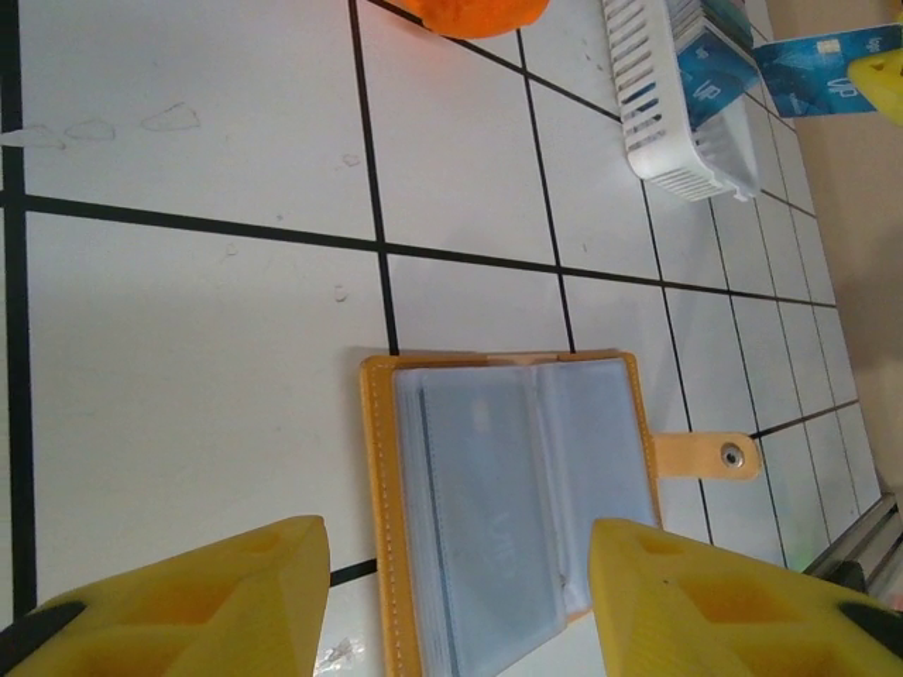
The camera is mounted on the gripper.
Prompt: I'm aiming for the blue credit card located at x=804, y=69: left or right from here?
Response: Right.

Prompt: In the wrist image, what vertical offset does the blue credit card located at x=804, y=69 have from the end effector's pointing axis, in meters? No need to be exact.
Response: Up by 0.07 m.

Prompt: What is the remaining forward travel for the fingers to reach the blue credit card located at x=804, y=69, in meters? No need to be exact.
Response: 0.25 m.

